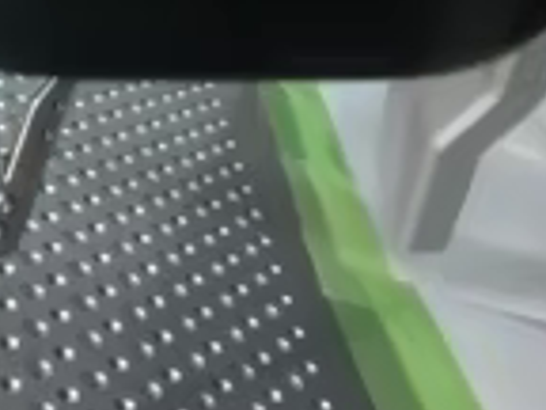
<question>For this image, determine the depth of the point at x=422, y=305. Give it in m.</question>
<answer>0.521 m</answer>
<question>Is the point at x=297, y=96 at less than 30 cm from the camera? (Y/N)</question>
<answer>N</answer>
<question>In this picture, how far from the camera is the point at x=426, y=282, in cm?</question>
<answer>54.0 cm</answer>
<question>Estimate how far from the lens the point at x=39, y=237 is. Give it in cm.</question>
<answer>43.9 cm</answer>
